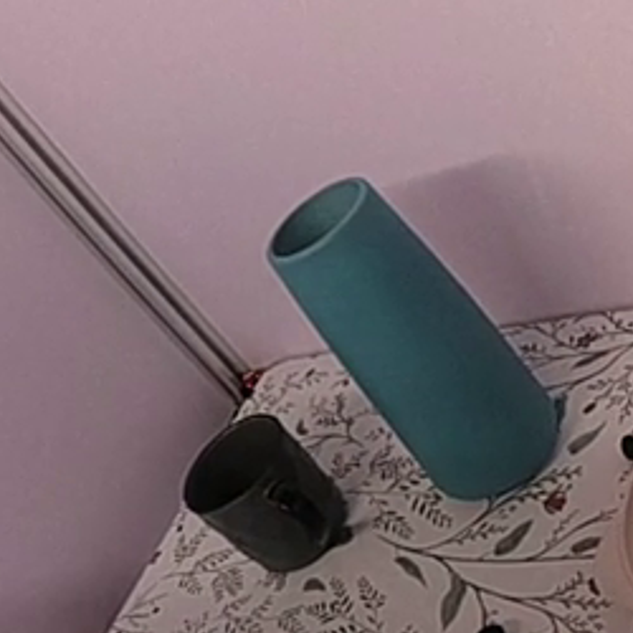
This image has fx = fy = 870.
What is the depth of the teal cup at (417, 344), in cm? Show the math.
Actual size ≈ 22.5 cm
Endpoints: (306, 201), (525, 482)
Size in the image = √((525 - 306)² + (482 - 201)²) = 356 px
Distance from the camera = focal length × actual size / size in the image = 870 × 22.5 / 356 = 55.0 cm
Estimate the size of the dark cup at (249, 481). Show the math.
Actual size ≈ 11.8 cm
Endpoints: (210, 442), (321, 553)
Size in the image = √((321 - 210)² + (553 - 442)²) = 157 px
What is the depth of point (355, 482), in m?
0.664
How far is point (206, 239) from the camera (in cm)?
76.4
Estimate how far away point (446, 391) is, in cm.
51.0
